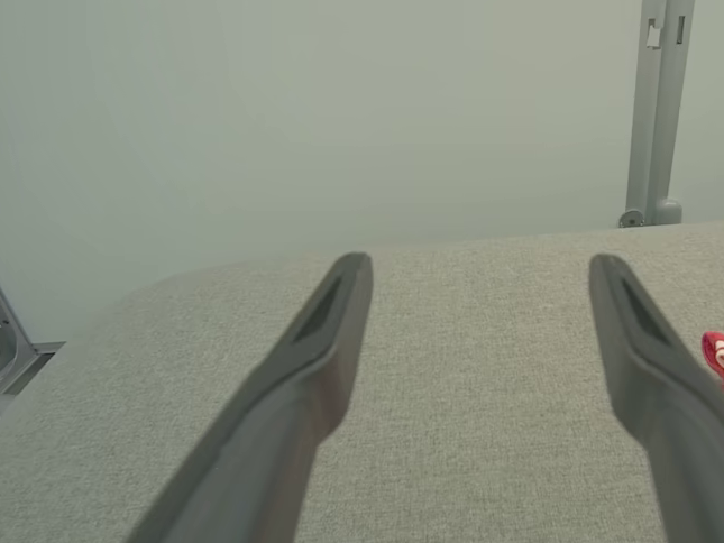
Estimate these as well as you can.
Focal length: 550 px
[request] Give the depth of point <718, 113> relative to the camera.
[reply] Around 26.1 in
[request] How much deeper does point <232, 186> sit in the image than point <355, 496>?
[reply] Around 20.7 in
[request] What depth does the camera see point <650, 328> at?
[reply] Around 3.3 in
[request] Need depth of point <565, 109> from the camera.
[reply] Around 26.8 in
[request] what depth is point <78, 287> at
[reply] Around 36.5 in
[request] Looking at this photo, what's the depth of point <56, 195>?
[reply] Around 33.2 in
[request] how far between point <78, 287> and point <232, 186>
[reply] Around 12.4 in
